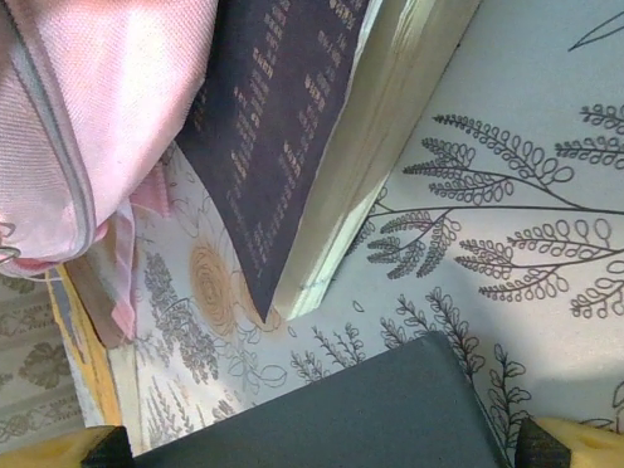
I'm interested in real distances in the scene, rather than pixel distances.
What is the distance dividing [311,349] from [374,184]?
2.57 inches

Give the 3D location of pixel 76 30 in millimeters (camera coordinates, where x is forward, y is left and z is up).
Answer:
(113, 54, 46)

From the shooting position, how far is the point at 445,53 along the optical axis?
91 millimetres

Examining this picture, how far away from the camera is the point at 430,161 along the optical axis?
0.101 metres

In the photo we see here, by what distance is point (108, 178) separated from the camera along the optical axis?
0.150 meters

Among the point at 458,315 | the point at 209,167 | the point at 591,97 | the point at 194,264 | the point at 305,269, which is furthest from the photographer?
the point at 194,264

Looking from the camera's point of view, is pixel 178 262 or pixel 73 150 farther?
pixel 178 262

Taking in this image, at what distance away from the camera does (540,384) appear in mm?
91

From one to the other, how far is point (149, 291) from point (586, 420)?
0.239 metres

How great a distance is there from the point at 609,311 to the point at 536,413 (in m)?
0.027

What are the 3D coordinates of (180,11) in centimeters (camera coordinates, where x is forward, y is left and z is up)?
(12.1, 3.2, 5.4)

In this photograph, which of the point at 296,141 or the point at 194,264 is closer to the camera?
the point at 296,141

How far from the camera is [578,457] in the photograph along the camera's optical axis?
0.234ft

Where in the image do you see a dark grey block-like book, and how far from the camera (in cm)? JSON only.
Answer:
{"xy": [337, 423], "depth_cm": 9.4}

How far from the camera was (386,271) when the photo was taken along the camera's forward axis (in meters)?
0.118

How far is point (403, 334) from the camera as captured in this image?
11.8 cm

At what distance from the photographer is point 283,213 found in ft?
0.390

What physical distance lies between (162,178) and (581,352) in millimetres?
179
